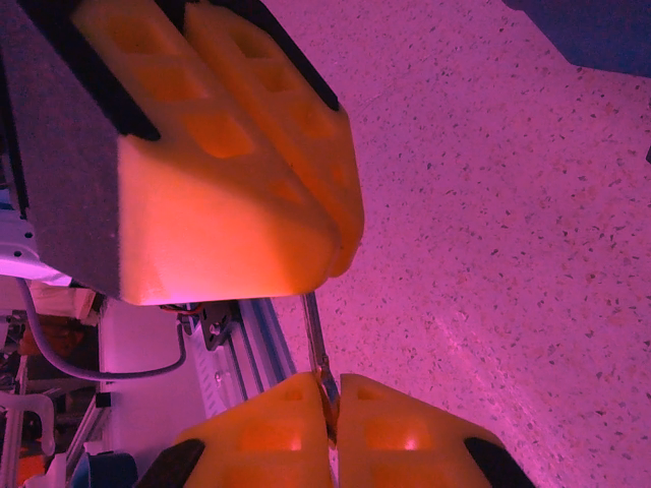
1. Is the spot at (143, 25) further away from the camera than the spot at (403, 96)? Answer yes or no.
No
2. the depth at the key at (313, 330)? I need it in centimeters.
About 9.4 centimetres
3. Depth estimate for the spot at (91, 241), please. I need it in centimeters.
About 7.2 centimetres
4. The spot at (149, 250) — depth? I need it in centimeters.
About 6.5 centimetres
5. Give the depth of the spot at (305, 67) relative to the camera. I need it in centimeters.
About 9.5 centimetres
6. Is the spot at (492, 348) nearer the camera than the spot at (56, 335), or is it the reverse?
The spot at (492, 348)
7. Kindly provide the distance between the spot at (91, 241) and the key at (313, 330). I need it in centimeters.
About 5.0 centimetres
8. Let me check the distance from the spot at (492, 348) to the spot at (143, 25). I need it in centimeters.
About 20.3 centimetres
